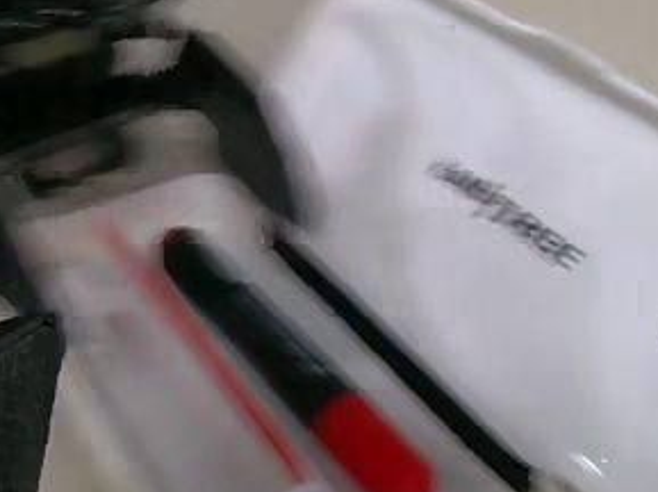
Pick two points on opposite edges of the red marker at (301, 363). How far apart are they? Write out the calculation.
Actual span ≈ 1.7 cm
Edges: (274, 388), (318, 348)
Span in the image = sqrt((318 - 274)^2 + (388 - 348)^2) = 59 px
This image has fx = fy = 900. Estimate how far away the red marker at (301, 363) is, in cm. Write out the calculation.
Distance from the camera = focal length * actual span / span in the image = 900 * 1.7 / 59 = 25.9 cm
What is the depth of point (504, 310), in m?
0.270
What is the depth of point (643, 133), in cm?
24.8
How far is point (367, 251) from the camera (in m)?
0.304
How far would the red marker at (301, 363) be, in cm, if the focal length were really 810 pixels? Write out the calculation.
Distance from the camera = focal length * actual span / span in the image = 810 * 1.7 / 59 = 23.3 cm
